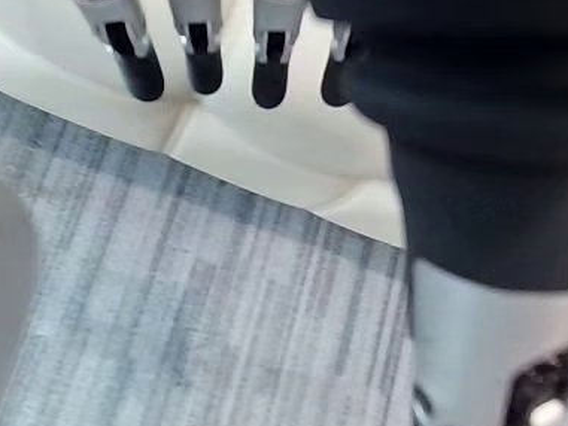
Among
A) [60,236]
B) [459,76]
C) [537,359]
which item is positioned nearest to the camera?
[459,76]

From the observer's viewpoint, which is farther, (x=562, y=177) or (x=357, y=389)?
(x=357, y=389)

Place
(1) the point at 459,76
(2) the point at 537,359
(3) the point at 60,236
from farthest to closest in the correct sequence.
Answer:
(3) the point at 60,236, (2) the point at 537,359, (1) the point at 459,76

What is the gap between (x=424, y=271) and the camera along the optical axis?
0.07 metres

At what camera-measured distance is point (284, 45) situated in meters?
0.18

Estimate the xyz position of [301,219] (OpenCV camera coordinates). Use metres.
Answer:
(0.027, 0.010, 0.712)

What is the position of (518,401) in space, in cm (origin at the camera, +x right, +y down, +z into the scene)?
(4.3, 3.5, 8.8)

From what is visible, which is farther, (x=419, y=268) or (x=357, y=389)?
(x=357, y=389)

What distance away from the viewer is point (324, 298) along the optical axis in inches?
27.66

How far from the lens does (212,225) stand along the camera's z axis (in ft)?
2.15

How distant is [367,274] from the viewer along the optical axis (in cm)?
73.9

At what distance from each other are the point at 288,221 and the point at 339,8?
0.65m

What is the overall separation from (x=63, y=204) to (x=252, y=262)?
0.914ft

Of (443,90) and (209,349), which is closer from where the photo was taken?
(443,90)

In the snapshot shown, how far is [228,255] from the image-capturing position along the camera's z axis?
2.158 feet

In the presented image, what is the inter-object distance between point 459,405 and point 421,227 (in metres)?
0.05

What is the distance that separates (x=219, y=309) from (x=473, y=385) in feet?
1.88

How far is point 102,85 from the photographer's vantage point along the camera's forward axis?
0.47 m

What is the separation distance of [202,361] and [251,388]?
0.265ft

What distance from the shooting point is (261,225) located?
0.69 metres

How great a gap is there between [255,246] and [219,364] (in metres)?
0.18

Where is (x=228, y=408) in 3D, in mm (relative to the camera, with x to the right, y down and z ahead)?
(-78, 272, 621)

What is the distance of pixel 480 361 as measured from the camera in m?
0.09
